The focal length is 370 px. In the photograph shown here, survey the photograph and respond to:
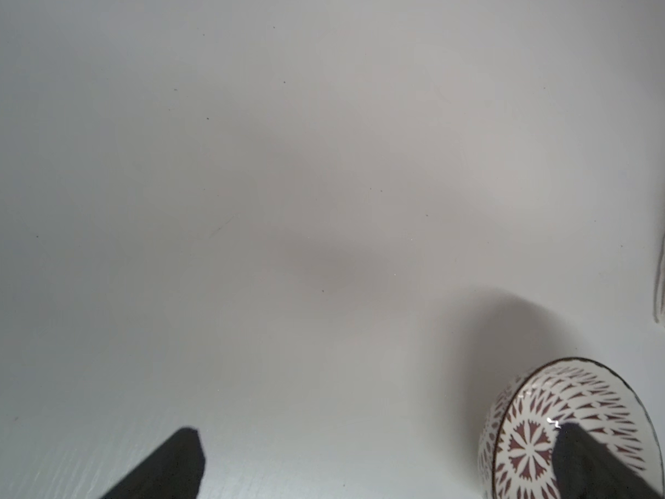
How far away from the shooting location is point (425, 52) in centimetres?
27.3

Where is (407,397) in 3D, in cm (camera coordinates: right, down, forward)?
(4.8, 8.6, 23.1)

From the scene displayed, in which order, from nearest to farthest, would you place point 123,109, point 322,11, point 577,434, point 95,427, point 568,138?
point 577,434, point 95,427, point 123,109, point 322,11, point 568,138

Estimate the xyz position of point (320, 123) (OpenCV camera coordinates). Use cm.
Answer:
(-0.6, -8.0, 24.9)

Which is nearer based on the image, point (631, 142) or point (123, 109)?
point (123, 109)

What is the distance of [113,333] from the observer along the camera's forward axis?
0.697 ft

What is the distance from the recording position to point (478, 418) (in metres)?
0.236

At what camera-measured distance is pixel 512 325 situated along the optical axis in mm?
250

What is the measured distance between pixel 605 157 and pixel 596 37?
0.390 ft

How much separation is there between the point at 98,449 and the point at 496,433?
0.196m

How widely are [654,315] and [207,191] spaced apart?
353 mm

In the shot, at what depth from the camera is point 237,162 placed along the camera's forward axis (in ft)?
0.773

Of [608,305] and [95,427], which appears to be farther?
[608,305]

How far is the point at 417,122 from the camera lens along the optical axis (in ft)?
0.860

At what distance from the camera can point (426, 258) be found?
0.247m

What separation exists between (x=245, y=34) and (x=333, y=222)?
13.3cm

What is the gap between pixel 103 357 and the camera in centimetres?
21.0

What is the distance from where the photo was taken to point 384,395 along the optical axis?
22.9 centimetres

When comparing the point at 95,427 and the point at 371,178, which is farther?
the point at 371,178

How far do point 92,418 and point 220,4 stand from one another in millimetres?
239

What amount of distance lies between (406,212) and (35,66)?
0.229 m

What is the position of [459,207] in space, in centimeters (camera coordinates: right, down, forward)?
(9.4, -2.9, 25.7)

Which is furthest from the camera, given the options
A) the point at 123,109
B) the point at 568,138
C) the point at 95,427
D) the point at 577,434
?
the point at 568,138
